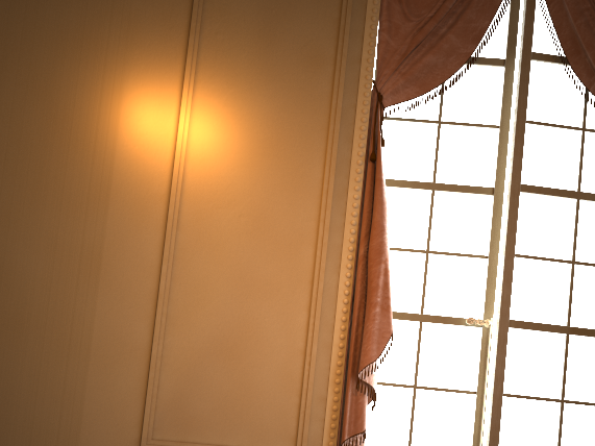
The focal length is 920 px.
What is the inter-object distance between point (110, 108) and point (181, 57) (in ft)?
1.28

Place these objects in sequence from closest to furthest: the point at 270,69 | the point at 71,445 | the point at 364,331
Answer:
the point at 71,445, the point at 364,331, the point at 270,69

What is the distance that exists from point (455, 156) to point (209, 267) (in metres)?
1.30

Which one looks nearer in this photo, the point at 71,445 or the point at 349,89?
the point at 71,445

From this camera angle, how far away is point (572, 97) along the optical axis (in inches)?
170

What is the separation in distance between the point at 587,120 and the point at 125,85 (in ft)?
6.83

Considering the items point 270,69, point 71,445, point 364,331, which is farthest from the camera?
point 270,69

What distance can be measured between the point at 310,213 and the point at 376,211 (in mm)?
294

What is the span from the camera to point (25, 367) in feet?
11.7

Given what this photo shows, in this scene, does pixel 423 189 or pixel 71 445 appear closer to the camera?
pixel 71 445

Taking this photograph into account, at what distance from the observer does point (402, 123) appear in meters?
4.44

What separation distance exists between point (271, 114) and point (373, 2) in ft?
2.32

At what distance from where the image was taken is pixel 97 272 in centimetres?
375

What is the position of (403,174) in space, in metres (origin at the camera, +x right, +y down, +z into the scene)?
(0.50, -0.22, 4.39)

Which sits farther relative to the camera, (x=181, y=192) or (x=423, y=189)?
(x=423, y=189)

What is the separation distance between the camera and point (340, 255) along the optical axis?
4.05 meters

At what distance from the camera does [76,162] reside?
12.4ft

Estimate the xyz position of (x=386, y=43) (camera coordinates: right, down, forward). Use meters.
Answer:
(0.40, -0.80, 4.26)

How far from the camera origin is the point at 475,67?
176 inches

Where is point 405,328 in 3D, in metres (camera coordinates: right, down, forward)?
(0.50, 0.49, 4.23)

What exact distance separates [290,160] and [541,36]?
1326mm

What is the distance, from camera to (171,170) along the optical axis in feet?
12.9

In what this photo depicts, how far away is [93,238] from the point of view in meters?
3.76
